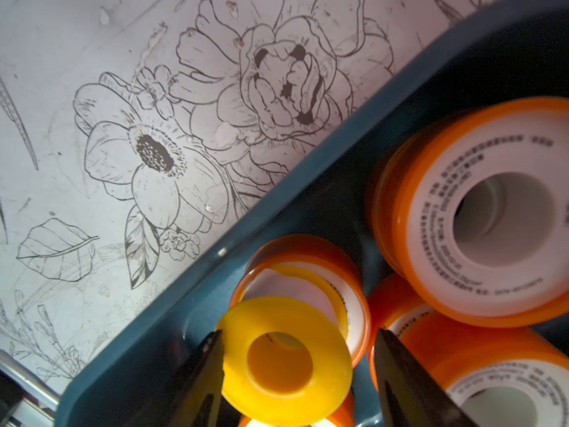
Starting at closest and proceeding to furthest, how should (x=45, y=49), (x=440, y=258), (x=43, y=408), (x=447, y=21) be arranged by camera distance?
1. (x=440, y=258)
2. (x=447, y=21)
3. (x=45, y=49)
4. (x=43, y=408)

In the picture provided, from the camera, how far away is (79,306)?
0.166 meters

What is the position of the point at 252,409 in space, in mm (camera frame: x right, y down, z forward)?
(-11, 67, 90)

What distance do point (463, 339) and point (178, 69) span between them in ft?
0.562

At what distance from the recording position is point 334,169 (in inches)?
4.89

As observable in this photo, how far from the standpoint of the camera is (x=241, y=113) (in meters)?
0.126

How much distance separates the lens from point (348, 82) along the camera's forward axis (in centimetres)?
11.6

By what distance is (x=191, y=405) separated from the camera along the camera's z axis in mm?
72

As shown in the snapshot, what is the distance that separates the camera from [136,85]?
0.130 meters

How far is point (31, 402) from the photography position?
0.637 ft

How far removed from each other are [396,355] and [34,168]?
0.676 feet

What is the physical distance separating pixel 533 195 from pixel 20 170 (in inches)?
9.84

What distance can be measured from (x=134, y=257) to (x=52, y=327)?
3.26 inches

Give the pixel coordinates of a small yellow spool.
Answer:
[285, 363]

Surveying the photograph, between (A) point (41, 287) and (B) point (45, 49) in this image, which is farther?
(A) point (41, 287)

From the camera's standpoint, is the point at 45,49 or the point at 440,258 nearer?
the point at 440,258

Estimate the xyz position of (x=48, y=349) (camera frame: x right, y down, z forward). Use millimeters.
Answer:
(-163, 88, 179)

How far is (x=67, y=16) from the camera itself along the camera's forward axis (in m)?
0.127
